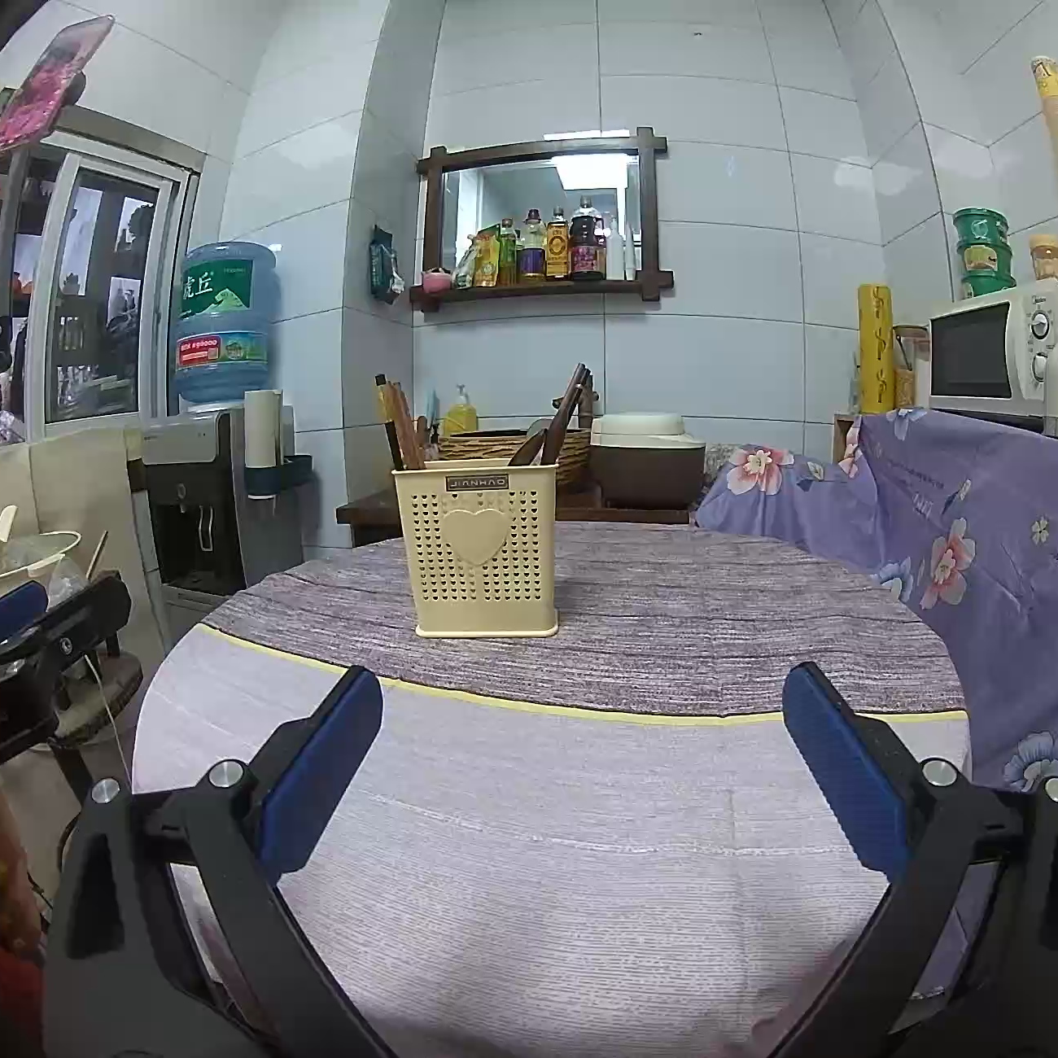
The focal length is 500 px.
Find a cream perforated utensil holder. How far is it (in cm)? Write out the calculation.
Location: (478, 519)
Edge pixels: (406, 548), (554, 547)
Size in the image = sqrt((554 - 406)^2 + (548 - 547)^2) = 148 px
Physical size ≈ 13.1 cm
Depth = focal length * physical size / size in the image = 500 * 13.1 / 148 = 44.3 cm
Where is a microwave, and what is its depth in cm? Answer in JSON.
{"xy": [994, 343], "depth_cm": 66.3}
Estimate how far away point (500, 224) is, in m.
1.245
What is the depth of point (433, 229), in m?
1.313
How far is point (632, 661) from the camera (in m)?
0.397
